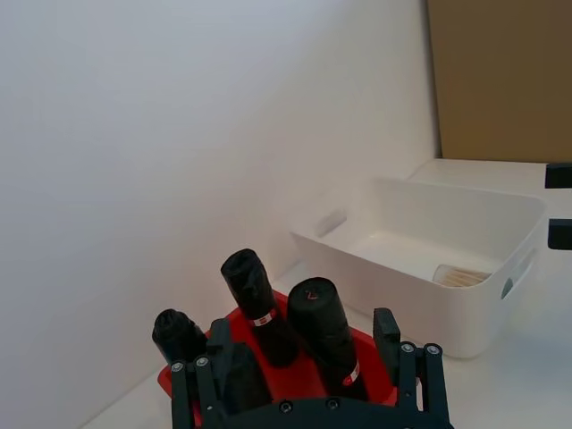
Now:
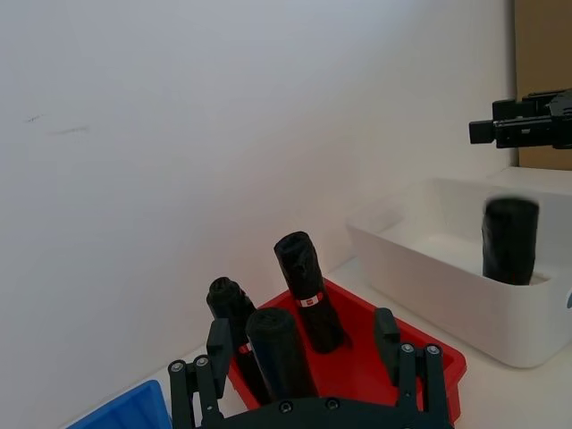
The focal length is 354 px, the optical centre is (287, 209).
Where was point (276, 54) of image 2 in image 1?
[205, 57]
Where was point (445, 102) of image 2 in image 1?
[375, 100]
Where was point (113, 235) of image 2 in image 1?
[31, 272]
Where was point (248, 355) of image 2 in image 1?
hidden
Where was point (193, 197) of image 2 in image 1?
[124, 219]
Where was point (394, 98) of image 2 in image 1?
[327, 99]
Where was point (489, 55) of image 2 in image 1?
[410, 54]
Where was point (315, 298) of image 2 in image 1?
[268, 315]
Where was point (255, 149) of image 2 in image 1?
[189, 161]
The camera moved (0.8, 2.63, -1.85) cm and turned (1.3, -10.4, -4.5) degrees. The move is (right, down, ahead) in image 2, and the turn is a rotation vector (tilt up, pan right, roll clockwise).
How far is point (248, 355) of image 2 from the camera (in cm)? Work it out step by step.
Same point in image 1: hidden, so can't triangulate
Estimated depth ~ 37.4 cm
